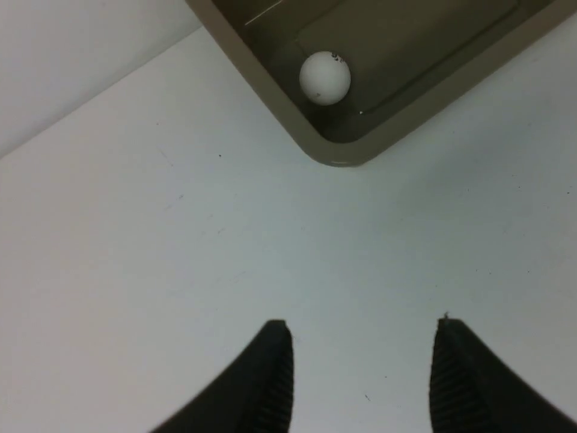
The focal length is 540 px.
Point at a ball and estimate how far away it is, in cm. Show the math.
Location: (326, 74)
Edges: (306, 59), (343, 96)
Size in pixels = √((343 - 306)² + (96 - 59)²) = 52 px
Actual size ≈ 3.9 cm
Distance from the camera = focal length · actual size / size in pixels = 540 · 3.9 / 52 = 40.5 cm
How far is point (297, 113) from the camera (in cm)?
33.3
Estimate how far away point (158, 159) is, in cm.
43.2
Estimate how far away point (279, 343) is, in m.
0.101
